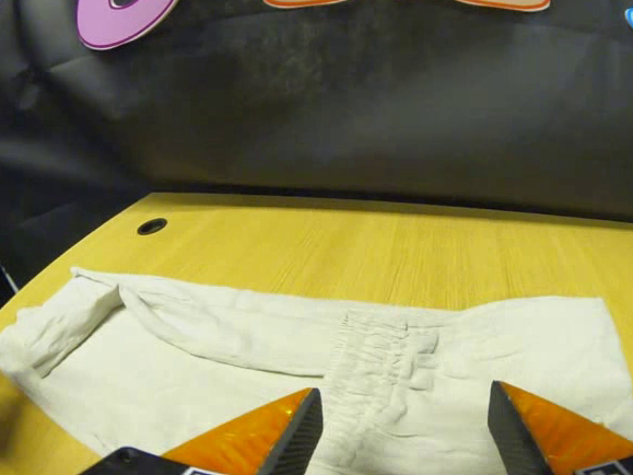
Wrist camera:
1. Can you tell me whether the spot at (x=160, y=58) or the spot at (x=592, y=379) is closer to the camera?
The spot at (x=592, y=379).
2. Can you tell me whether the spot at (x=339, y=443) or the spot at (x=144, y=228) is closer to the camera?
The spot at (x=339, y=443).
3. Can you tell me whether the spot at (x=227, y=409) or the spot at (x=340, y=222) is closer to the camera?
The spot at (x=227, y=409).
4. What's the distance to the spot at (x=223, y=463) from the camera position? No need to be exact.
About 0.09 metres.
